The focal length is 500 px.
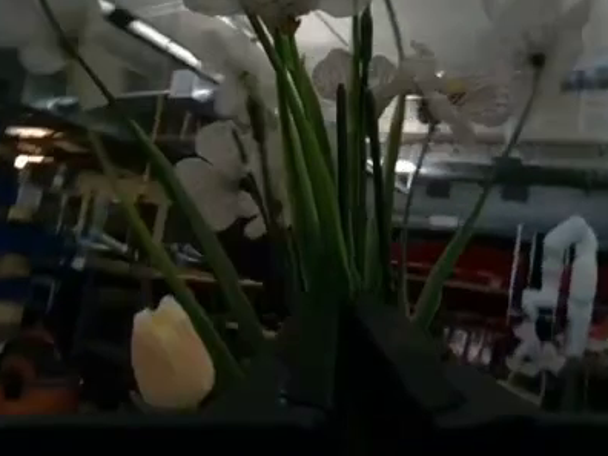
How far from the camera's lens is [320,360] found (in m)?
0.072

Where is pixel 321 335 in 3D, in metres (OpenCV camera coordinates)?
(0.003, 0.017, 0.080)

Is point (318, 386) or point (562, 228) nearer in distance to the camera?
point (318, 386)

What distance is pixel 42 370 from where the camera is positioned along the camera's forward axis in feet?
7.899

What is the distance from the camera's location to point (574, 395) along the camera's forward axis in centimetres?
224.8

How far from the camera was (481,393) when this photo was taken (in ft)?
0.205

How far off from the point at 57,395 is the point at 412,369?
2718 mm

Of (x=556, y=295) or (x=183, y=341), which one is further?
(x=556, y=295)

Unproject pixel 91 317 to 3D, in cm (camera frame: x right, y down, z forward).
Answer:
(-152.9, 64.0, 354.9)

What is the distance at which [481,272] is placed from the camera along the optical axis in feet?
12.870

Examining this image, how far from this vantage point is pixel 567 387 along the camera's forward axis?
89.57 inches

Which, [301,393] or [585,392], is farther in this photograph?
[585,392]

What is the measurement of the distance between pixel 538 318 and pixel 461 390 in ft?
8.630

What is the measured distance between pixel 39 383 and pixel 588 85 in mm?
3885

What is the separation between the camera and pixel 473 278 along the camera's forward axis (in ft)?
12.868

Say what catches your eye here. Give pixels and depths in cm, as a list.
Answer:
- tulip bud (172, 355): 21.7 cm

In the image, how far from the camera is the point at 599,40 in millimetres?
3150

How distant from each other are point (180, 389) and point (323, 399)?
0.171 meters
